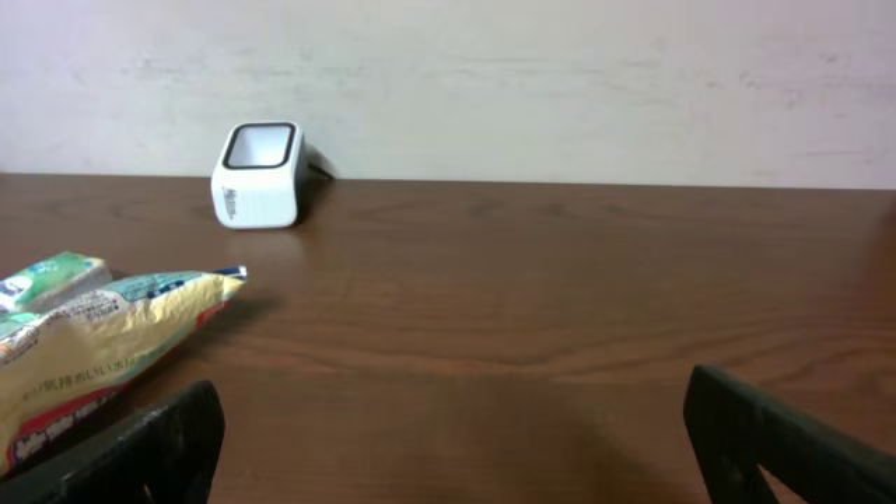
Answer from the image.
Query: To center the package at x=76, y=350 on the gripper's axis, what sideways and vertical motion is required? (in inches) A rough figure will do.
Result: 8 inches left, 3 inches down.
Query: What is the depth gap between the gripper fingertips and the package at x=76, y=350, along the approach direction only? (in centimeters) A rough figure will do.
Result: Approximately 13 centimeters.
